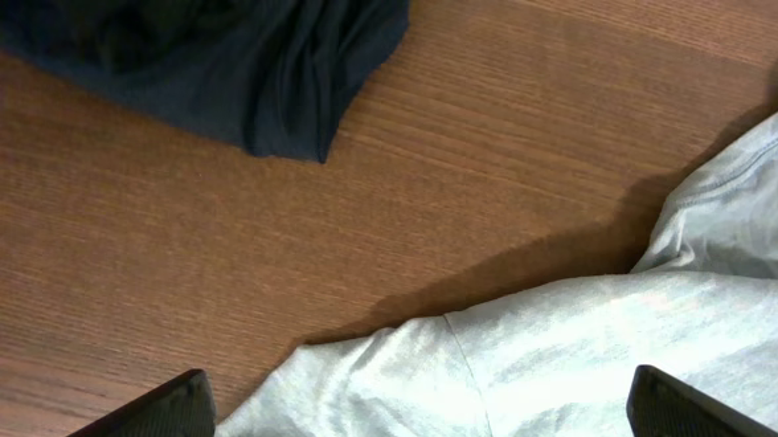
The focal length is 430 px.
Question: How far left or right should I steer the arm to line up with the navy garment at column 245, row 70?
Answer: 8.1 cm left

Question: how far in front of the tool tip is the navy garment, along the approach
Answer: 13.8 cm

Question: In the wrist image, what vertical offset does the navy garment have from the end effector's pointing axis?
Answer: 5.5 cm up

